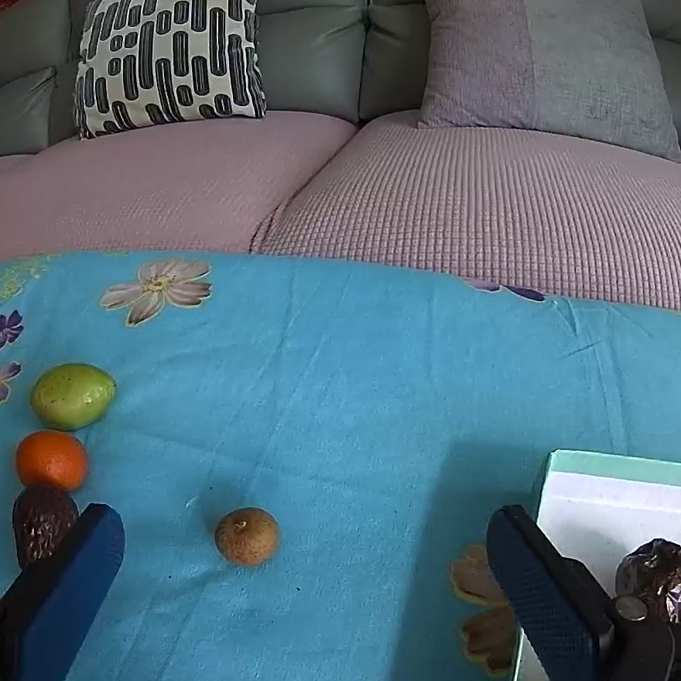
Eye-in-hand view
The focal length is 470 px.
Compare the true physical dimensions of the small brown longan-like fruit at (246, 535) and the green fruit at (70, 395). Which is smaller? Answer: the small brown longan-like fruit
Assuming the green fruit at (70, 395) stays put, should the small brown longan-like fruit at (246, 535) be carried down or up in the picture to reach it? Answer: up
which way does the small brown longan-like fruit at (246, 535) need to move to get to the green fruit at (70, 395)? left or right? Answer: left
